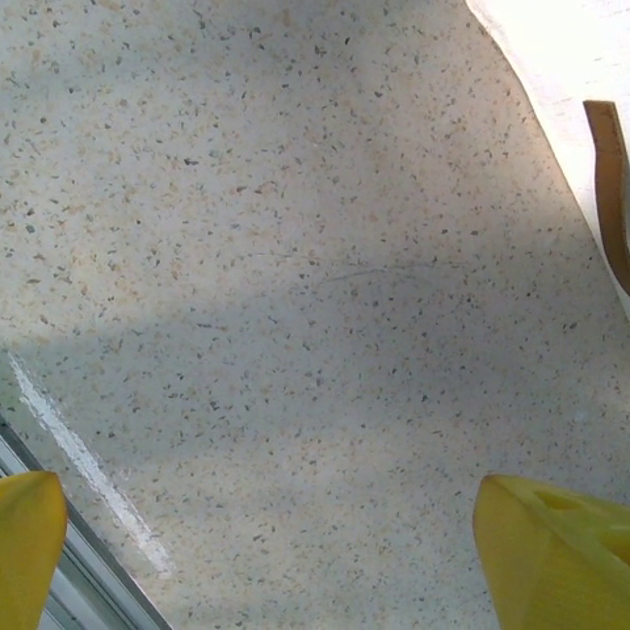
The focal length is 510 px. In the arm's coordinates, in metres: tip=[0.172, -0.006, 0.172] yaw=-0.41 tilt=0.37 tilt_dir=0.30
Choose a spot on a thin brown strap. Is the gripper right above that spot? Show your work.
Thin brown strap: pixel (609, 176)
Where the gripper would land: (174, 308)
Gap right in the image ≈ 0.232 m
Gap up in the image ≈ 0.063 m
Image right, in the arm's axes = (cos(yaw), sin(yaw)) = (cos(-0.41), sin(-0.41)) = (0.917, -0.399)
Image up, in the arm's axes = (-sin(yaw), cos(yaw)) = (0.399, 0.917)
Move = gap right * image right + gap up * image up = 0.232 * (0.917, -0.399) + 0.063 * (0.399, 0.917) = (0.238, -0.035) m
Target = tip + move = (0.172, -0.006) + (0.238, -0.035) = (0.410, -0.041) m
Length of the move = sqrt(0.238^2 + (-0.035)^2) = 0.241 m
Lined up (within 0.02 m)? 0.241 >= 0.02, so no
